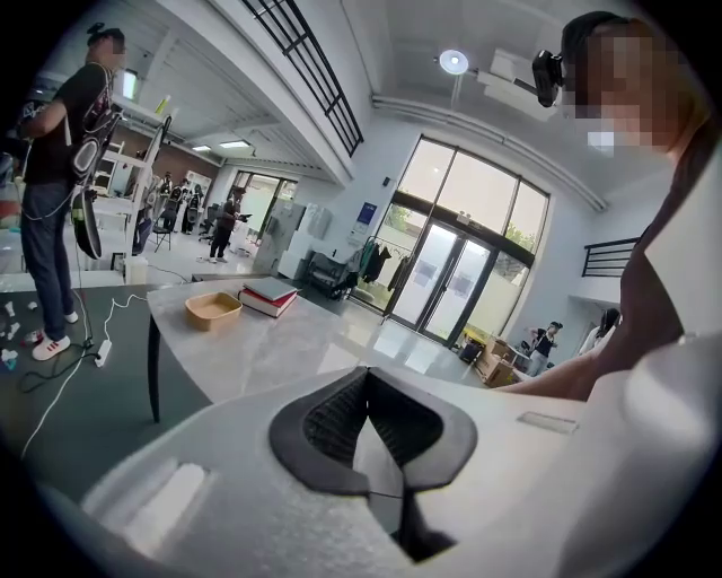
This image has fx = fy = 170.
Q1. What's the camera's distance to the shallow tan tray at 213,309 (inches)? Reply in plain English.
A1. From the viewpoint of this photo, the shallow tan tray at 213,309 is 17.7 in away.

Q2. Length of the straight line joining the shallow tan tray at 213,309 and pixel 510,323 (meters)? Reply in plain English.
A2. The straight-line distance between the shallow tan tray at 213,309 and pixel 510,323 is 4.351 m.

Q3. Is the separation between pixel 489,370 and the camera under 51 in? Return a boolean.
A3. false

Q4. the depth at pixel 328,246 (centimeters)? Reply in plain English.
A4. Pixel 328,246 lies at roughly 366.6 cm from the camera.

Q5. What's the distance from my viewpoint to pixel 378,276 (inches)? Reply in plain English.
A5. The distance between the lens and pixel 378,276 is 132.5 in.

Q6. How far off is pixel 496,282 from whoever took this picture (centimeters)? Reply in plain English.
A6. Looking through the camera, pixel 496,282 is about 309.6 cm away.

